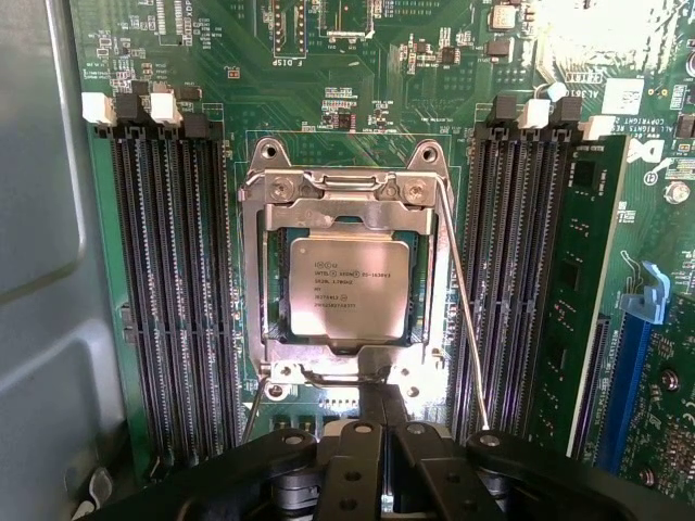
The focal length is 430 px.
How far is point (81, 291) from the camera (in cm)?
15.0
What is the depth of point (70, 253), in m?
0.143
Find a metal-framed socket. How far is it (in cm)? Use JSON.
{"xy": [266, 272], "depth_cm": 16.1}
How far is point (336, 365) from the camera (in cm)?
16.7
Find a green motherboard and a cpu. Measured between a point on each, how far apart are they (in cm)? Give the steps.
Green motherboard: at (359, 99), depth ≈ 14.6 cm
Cpu: at (349, 288), depth ≈ 15.9 cm
Gap across the image ≈ 6.5 cm
Depth gap = 15.9 − 14.6 = 1.3 cm
Straight-line distance = √(gap across the image² + depth gap²) = √(6.5² + 1.3²) = 6.6 cm
